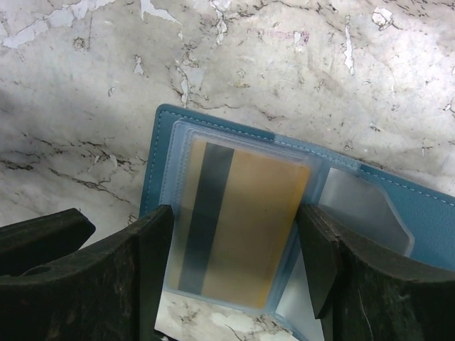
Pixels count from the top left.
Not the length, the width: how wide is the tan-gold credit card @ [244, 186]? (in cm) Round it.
6
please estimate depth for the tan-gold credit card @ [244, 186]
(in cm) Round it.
15
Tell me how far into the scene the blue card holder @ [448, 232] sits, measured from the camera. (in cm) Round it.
15
